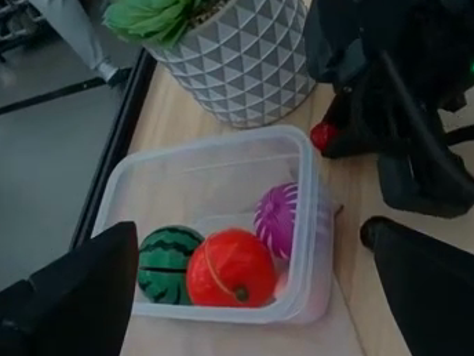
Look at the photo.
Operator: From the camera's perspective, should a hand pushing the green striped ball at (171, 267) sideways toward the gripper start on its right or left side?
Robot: left
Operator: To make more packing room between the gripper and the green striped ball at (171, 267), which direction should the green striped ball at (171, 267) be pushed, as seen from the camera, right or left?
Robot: left
